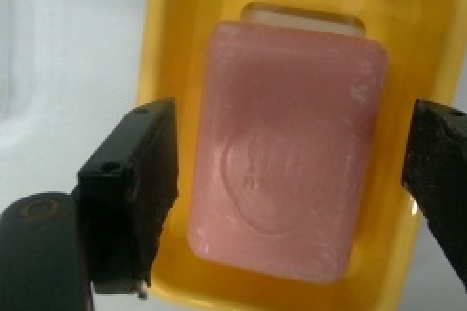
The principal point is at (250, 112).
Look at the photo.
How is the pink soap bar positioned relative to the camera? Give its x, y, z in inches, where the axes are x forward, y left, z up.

(4.4, -0.5, 0.3)

